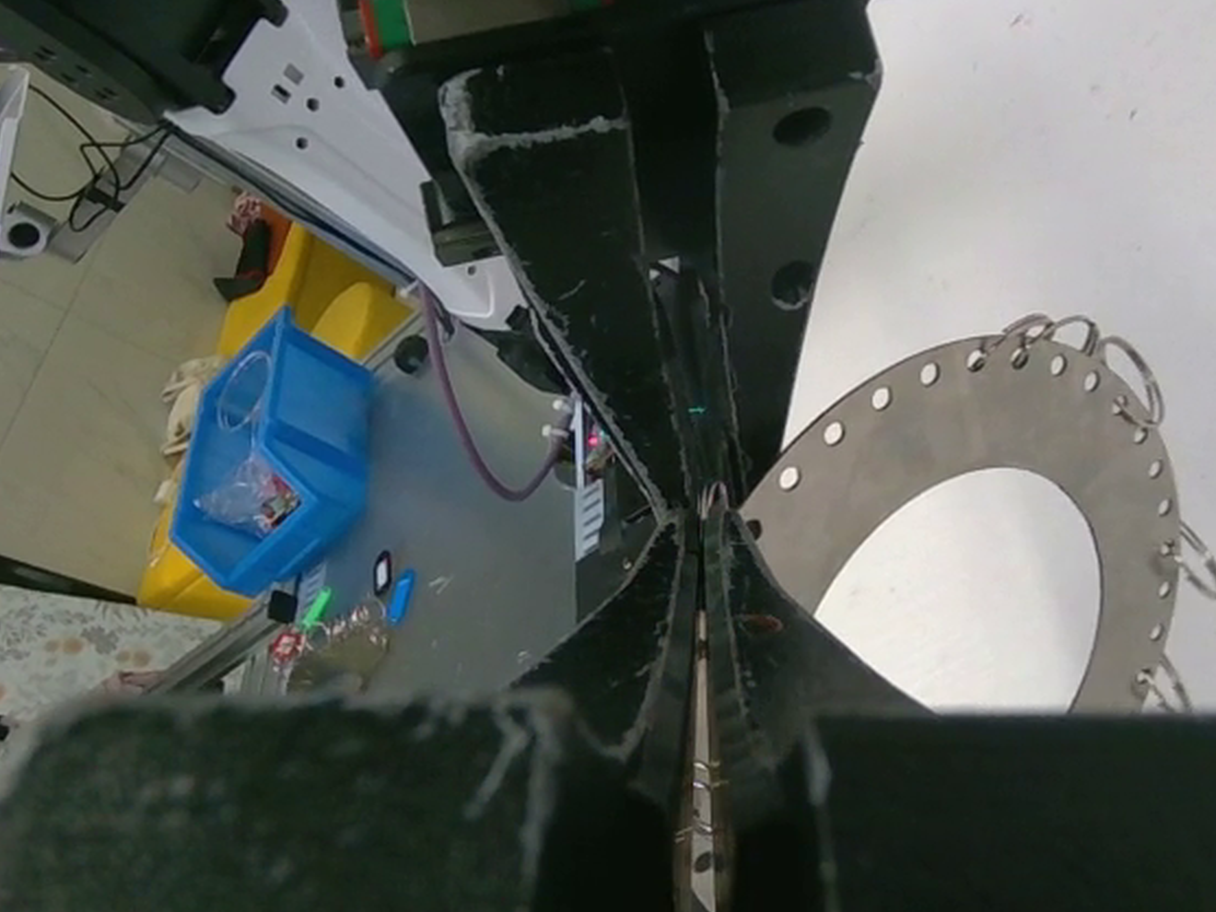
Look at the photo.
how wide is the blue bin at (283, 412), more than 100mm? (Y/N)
Y
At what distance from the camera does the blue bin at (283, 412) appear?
The z-distance from the camera to the blue bin at (283, 412) is 862mm.
